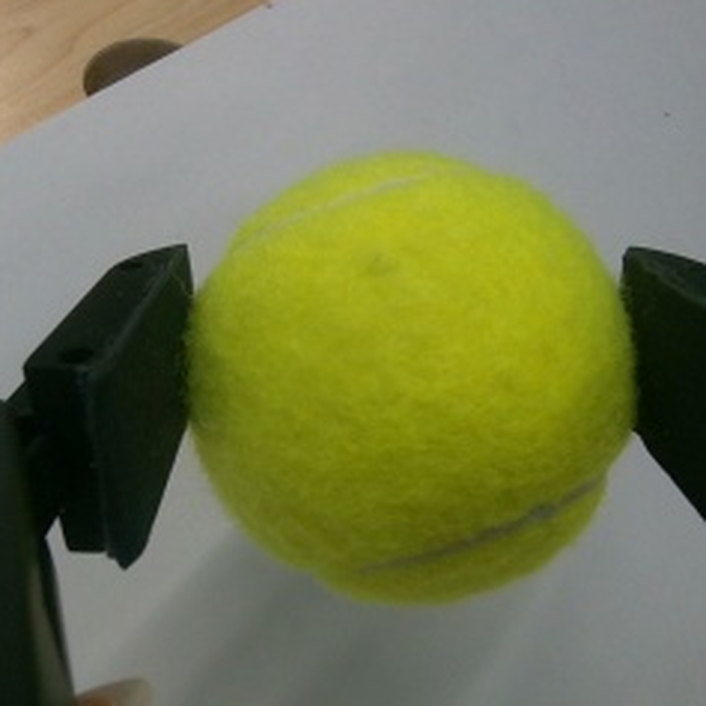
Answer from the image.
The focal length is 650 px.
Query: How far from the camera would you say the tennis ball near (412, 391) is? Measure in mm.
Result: 85
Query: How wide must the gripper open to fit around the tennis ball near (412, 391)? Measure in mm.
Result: 68
